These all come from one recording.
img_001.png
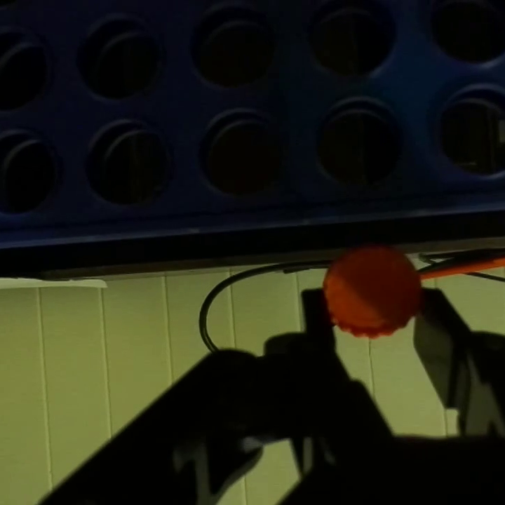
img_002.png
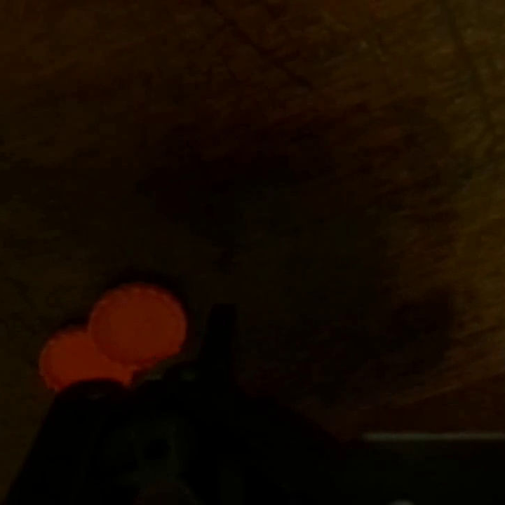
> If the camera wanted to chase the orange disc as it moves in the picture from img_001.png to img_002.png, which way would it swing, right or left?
left
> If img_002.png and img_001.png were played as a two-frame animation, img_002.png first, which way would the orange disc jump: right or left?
right
